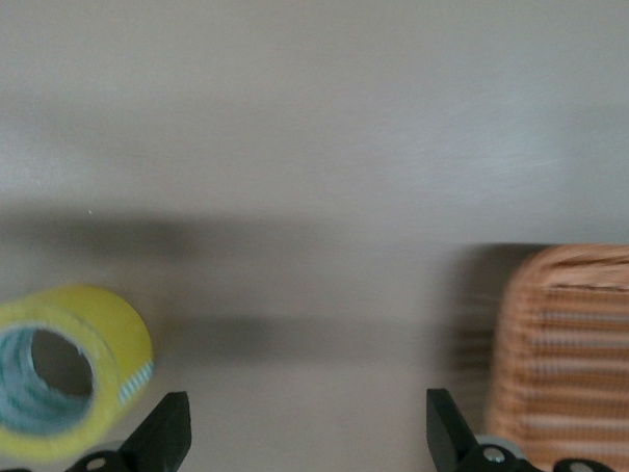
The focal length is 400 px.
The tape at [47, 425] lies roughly 8.0 in from the fingertips.
